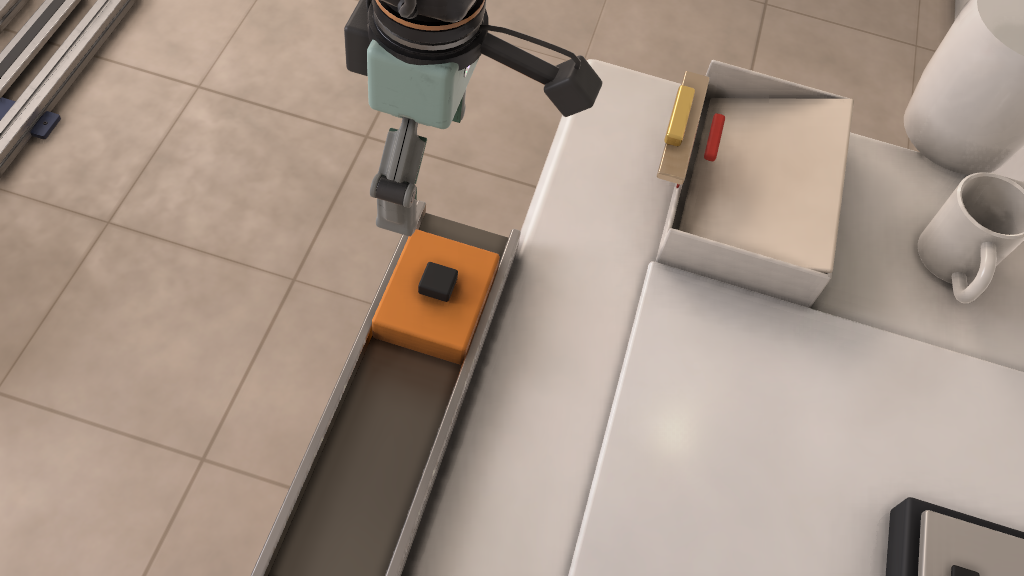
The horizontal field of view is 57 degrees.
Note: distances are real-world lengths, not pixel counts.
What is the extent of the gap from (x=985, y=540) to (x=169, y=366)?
130.6 centimetres

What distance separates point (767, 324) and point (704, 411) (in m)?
0.10

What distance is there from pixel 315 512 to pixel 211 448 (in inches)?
37.55

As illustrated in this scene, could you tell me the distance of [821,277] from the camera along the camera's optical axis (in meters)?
0.73

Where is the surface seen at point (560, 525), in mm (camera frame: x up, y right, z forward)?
(-164, 34, 651)

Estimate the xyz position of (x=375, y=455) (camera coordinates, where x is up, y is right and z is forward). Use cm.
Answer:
(-11.7, -9.5, 65.6)

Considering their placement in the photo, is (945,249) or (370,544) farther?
(945,249)

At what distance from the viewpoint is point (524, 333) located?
72.9 centimetres

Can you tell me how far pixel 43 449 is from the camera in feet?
4.86

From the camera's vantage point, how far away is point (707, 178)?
81.2 centimetres

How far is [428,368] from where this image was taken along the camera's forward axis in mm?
696

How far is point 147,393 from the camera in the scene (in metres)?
1.55

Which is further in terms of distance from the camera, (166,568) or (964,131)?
(166,568)

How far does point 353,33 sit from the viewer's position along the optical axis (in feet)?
1.80

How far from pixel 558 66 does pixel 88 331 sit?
1.30m

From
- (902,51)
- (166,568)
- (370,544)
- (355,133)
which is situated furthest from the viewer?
(902,51)

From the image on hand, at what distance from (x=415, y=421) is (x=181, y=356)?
104.0 cm

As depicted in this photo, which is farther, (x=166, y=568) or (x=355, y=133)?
(x=355, y=133)

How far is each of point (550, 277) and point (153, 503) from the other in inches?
38.28

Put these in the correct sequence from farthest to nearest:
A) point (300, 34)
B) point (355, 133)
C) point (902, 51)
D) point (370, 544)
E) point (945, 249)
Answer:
1. point (902, 51)
2. point (300, 34)
3. point (355, 133)
4. point (945, 249)
5. point (370, 544)

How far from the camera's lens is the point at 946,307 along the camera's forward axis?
2.569ft

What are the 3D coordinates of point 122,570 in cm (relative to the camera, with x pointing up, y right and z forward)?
(-42.0, -57.9, 139.9)

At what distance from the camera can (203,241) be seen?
171.4 cm
